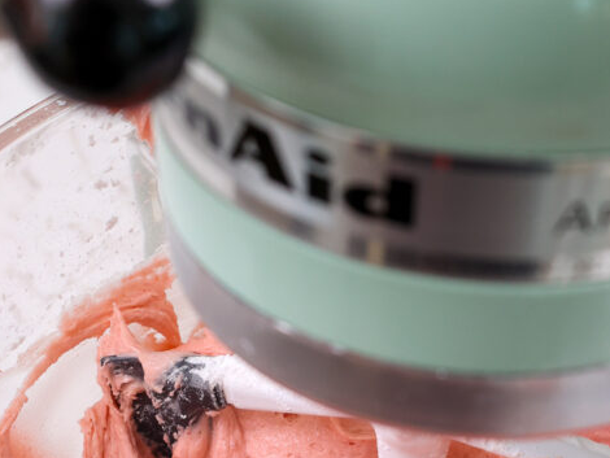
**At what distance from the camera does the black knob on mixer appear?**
32 cm

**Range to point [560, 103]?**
33 cm

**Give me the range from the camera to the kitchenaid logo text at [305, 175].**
35 cm

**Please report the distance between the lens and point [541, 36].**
32 cm

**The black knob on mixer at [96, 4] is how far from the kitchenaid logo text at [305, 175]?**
5 cm

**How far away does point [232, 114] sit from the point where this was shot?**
35 cm

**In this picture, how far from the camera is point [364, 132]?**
34 cm

